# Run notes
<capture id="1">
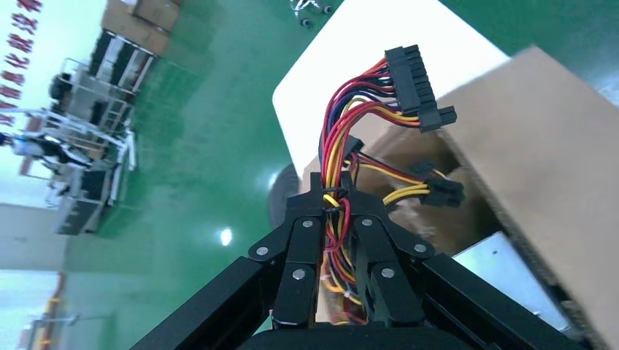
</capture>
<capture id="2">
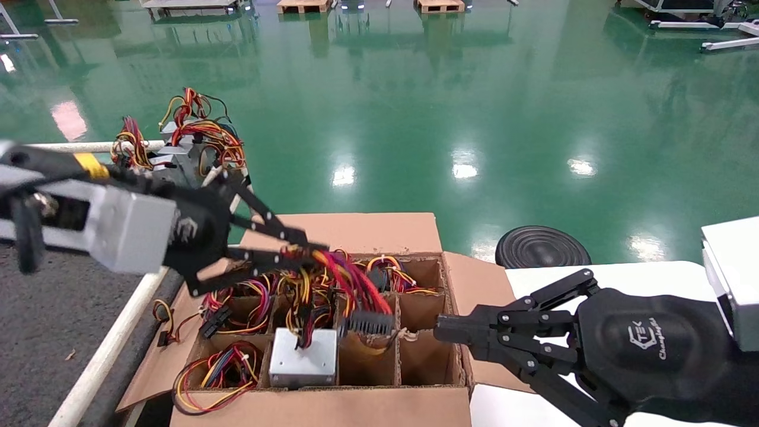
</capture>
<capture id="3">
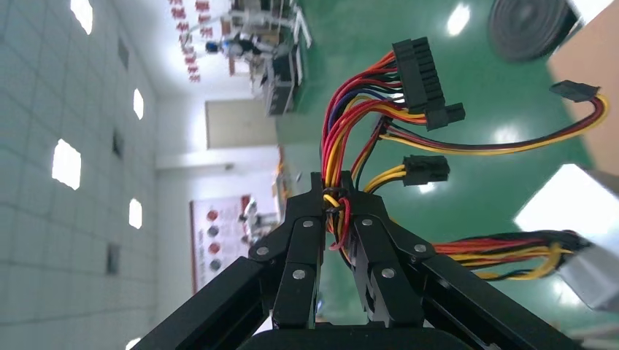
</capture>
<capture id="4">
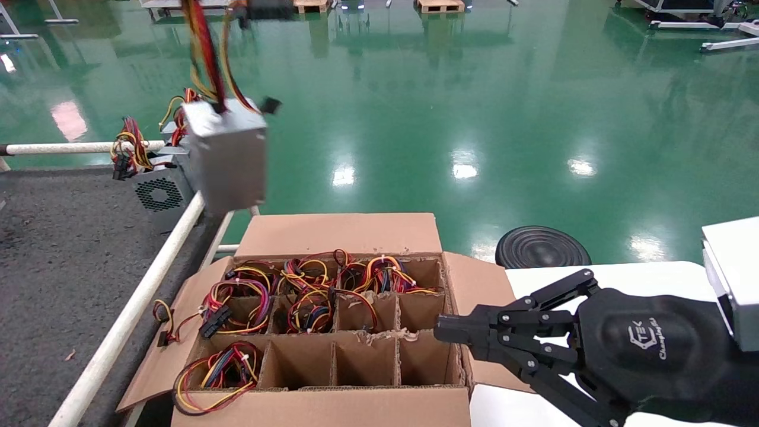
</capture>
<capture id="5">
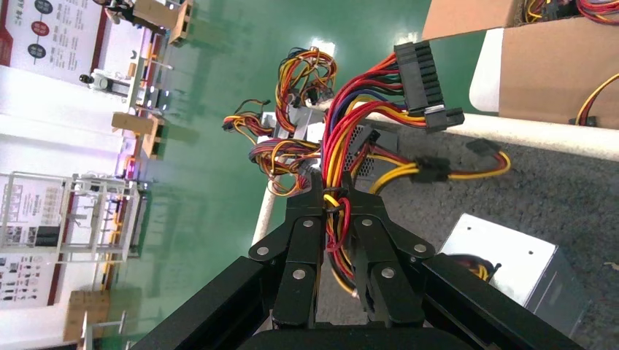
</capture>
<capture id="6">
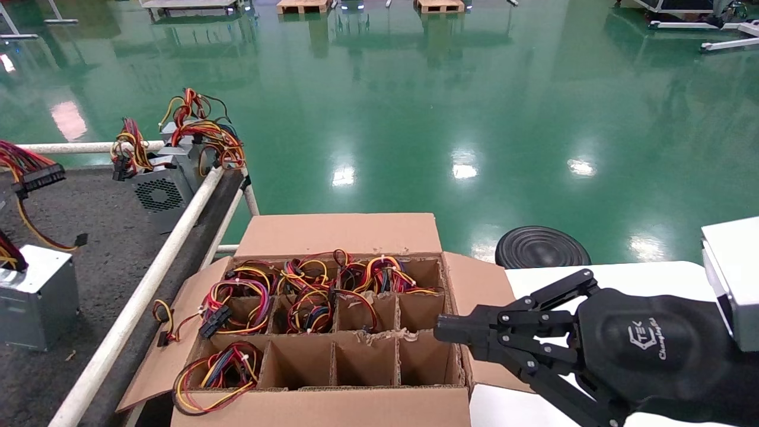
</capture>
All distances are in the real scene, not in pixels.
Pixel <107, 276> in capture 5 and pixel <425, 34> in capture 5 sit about 331.5 in from each other.
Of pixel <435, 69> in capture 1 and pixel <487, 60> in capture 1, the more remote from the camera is pixel <435, 69> in capture 1.
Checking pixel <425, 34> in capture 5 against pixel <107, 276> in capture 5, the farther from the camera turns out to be pixel <107, 276> in capture 5.
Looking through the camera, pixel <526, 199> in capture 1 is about 11.6 in away.
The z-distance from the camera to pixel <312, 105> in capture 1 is 41.8 in.
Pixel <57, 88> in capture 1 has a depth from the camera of 192.0 in.
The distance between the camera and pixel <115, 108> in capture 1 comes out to 212.2 in.
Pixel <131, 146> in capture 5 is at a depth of 285.4 in.
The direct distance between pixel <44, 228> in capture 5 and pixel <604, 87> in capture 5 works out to 330.9 in.
